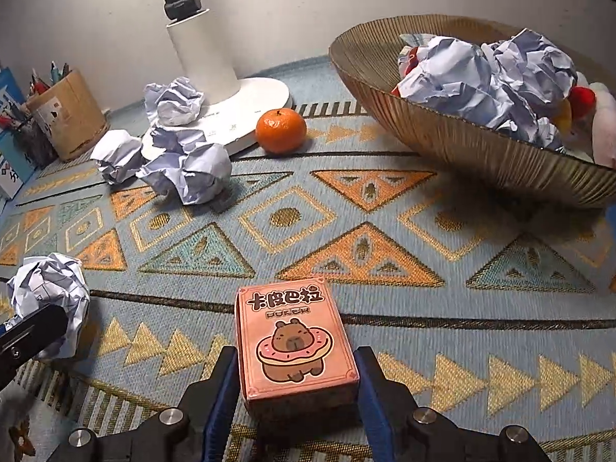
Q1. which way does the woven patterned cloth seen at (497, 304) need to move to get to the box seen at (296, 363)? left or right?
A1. left

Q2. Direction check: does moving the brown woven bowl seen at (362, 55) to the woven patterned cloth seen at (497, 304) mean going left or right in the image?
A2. right

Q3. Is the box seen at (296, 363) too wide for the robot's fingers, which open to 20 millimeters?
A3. Yes

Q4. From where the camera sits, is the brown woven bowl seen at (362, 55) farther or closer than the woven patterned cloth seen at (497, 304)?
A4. farther

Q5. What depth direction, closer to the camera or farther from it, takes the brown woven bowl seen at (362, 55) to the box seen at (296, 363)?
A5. closer

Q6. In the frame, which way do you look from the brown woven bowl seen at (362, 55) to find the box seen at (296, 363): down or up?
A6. down

